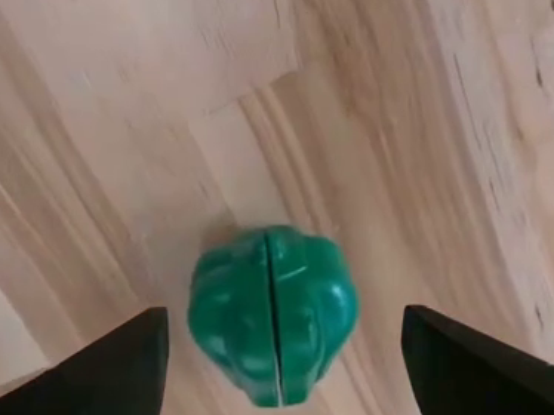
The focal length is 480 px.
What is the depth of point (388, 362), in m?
0.179
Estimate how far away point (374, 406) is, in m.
0.186
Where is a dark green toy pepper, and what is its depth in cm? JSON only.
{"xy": [274, 300], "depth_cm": 12.6}
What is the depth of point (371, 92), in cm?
14.6
